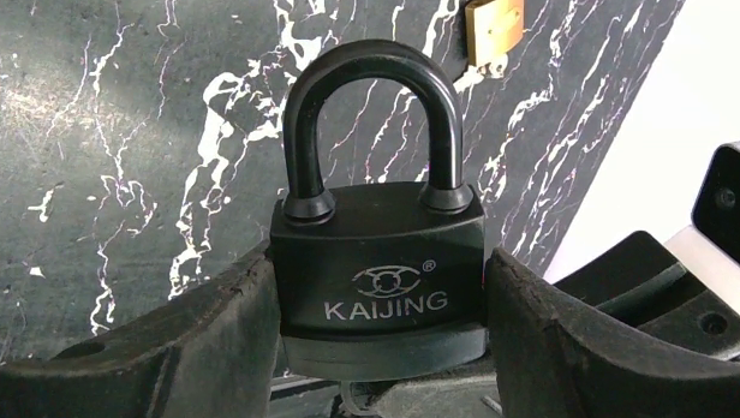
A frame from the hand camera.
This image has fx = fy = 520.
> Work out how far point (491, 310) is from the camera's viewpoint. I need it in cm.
The depth is 14.1 cm.
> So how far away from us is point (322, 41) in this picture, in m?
Its depth is about 0.296 m.
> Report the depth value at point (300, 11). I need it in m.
Looks like 0.278 m.
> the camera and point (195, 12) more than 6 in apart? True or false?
True.
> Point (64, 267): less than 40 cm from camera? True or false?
True.
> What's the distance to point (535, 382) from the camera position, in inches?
Close to 3.9 in.
